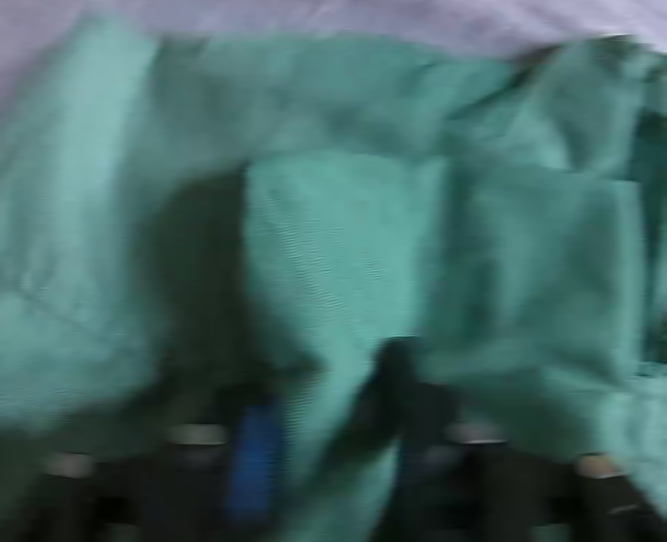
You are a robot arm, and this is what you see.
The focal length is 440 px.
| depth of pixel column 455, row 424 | 8.5 cm |
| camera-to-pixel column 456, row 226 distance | 14.7 cm |
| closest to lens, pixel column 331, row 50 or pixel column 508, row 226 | pixel column 508, row 226 |
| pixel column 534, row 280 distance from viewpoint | 14.0 cm |
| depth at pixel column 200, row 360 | 13.3 cm |
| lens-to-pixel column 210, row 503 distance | 6.4 cm |
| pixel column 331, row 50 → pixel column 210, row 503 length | 17.4 cm |
